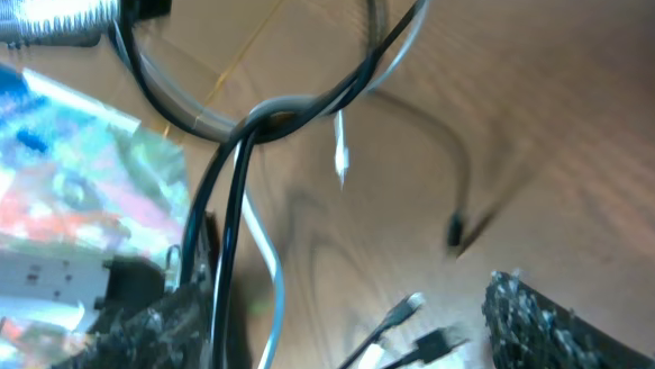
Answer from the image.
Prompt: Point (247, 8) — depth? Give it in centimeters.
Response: 82.1 cm

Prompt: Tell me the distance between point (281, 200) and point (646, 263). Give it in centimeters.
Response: 40.8 cm

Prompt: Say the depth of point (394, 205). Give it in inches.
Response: 15.0 in

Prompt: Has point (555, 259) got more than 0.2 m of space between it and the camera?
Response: yes

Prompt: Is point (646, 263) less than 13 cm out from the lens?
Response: no

